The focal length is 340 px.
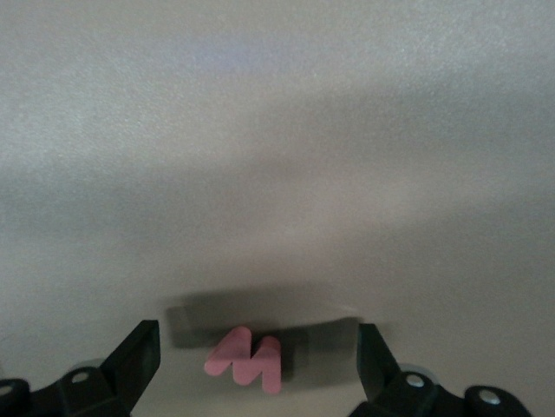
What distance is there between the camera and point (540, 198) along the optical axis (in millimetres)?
130

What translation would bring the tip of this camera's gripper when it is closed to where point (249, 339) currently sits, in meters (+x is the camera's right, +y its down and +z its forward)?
(-0.003, -0.007, -0.018)

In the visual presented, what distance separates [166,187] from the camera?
0.134 m

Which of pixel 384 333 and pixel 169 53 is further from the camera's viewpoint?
pixel 384 333

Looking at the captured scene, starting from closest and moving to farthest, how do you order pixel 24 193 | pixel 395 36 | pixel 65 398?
1. pixel 65 398
2. pixel 395 36
3. pixel 24 193

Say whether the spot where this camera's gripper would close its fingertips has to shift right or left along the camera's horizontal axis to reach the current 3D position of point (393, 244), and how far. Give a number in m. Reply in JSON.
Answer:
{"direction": "right", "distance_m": 0.056}

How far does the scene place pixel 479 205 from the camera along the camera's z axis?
0.131 meters

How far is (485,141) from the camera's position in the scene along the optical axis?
0.410ft

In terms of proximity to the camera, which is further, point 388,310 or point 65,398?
point 388,310

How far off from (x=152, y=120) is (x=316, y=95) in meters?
0.063

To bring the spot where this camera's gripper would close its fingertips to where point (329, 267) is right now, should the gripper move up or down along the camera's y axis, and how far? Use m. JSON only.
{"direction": "up", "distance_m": 0.039}

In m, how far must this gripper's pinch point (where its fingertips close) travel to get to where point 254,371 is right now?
0.019

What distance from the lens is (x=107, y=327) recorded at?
0.152 m

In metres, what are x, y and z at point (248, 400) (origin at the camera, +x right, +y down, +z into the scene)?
(-0.015, 0.090, 0.159)

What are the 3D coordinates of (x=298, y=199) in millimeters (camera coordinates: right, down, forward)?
(7, -5, 133)

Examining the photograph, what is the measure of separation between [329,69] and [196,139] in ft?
0.184

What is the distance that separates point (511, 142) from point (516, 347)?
0.295ft

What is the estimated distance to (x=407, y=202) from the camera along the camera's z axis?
0.132m

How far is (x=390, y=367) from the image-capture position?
0.115m

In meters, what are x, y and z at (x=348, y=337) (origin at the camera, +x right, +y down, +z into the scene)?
(0.030, 0.055, 0.148)

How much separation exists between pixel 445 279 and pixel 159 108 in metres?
0.133

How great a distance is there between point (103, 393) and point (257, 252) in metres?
0.070

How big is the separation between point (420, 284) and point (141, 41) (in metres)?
0.144

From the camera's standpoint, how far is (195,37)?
12.0cm

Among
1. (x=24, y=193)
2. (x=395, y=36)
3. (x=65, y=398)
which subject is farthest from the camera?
(x=24, y=193)

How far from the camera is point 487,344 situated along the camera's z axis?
147 mm

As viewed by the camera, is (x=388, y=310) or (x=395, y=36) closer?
(x=395, y=36)
